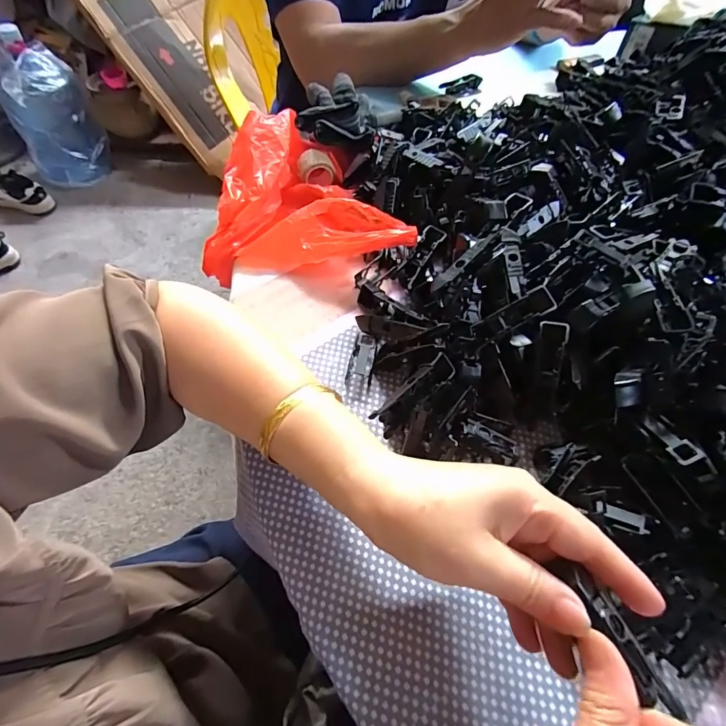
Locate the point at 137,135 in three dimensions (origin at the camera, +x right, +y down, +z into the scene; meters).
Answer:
(-1.121, -1.131, 2.031)

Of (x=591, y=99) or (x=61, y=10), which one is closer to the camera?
(x=591, y=99)

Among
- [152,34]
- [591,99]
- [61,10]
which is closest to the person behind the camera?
[591,99]

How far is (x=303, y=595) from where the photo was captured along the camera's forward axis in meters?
0.23

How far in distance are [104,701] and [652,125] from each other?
23.44 inches

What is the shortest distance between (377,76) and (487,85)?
0.17 m

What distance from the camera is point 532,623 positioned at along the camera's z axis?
0.20 metres

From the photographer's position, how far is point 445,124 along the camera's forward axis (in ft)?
1.57

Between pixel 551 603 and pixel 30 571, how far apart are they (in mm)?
218

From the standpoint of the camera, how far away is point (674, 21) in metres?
0.61

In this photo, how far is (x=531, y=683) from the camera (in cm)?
21.5

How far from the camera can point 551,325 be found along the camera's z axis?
0.936ft

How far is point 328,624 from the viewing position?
0.23m

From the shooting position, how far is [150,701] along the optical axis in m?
0.22

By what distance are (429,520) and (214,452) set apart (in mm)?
1061

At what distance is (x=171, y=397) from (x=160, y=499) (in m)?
0.93

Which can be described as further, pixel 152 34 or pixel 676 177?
pixel 152 34

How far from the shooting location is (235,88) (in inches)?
44.87

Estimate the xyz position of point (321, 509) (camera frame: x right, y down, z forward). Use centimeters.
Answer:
(-2.6, 9.3, 25.8)

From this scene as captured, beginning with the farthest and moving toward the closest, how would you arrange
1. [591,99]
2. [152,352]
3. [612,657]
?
[591,99] > [152,352] > [612,657]

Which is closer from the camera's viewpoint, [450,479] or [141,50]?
[450,479]

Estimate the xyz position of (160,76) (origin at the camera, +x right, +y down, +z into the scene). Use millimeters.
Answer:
(-833, -1178, 1675)

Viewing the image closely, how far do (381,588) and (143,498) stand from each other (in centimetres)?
99.7
